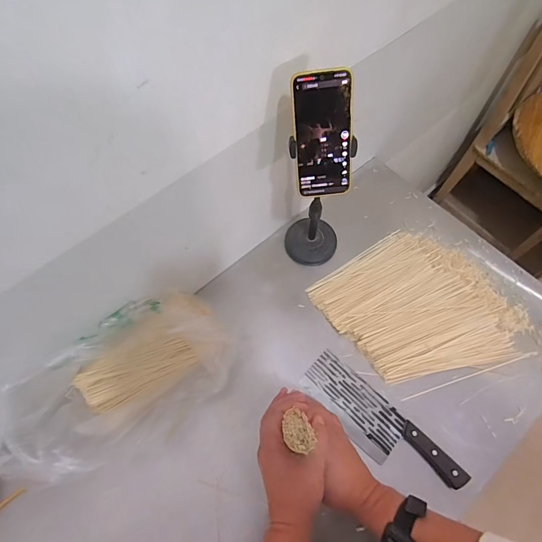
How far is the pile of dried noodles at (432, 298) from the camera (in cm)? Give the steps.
Edges: (385, 236), (503, 362)
True size ≈ 34.8 cm
Size in pixels = sqrt((503 - 385)^2 + (362 - 236)^2) = 173 px
Focal length ≈ 370 px
Distance = focal length * true size / size in pixels = 370 * 34.8 / 173 = 74.4 cm
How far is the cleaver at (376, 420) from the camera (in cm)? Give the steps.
Edges: (314, 361), (458, 490)
True size ≈ 33.8 cm
Size in pixels = sqrt((458 - 314)^2 + (490 - 361)^2) = 193 px
Distance = focal length * true size / size in pixels = 370 * 33.8 / 193 = 64.8 cm
